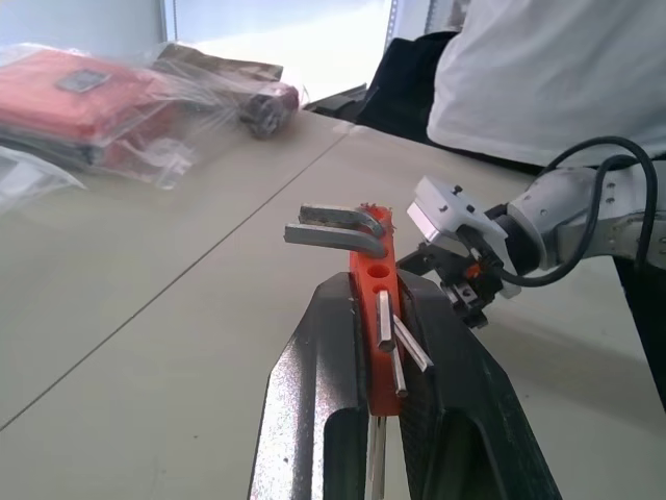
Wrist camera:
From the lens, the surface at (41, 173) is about 36.0cm away.
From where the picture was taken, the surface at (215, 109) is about 55.7cm away.
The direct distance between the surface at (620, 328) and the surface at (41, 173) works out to 54.4cm.
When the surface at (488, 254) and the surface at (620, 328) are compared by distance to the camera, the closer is the surface at (488, 254).
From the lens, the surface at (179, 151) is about 47.1cm away.
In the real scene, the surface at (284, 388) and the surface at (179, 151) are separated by 46.4cm, point to point.
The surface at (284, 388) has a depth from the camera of 6.3cm.
